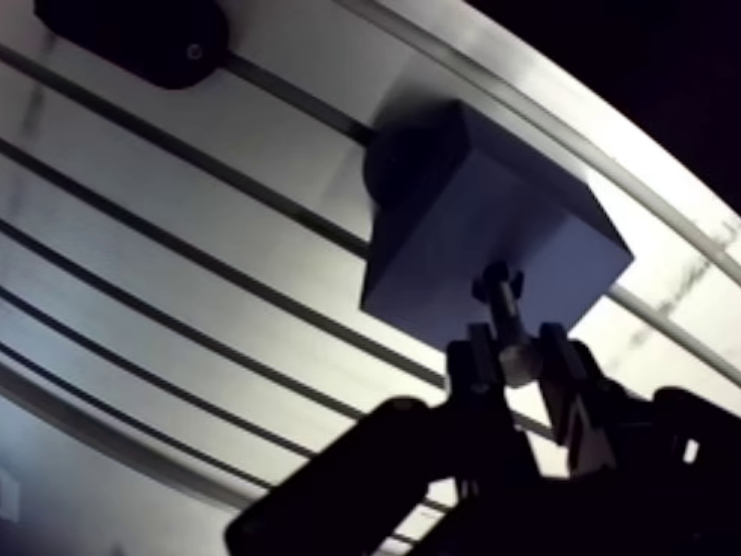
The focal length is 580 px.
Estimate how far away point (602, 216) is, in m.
0.22
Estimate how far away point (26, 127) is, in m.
0.24
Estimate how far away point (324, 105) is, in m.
0.25
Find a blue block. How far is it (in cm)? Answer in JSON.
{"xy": [481, 204], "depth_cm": 19.1}
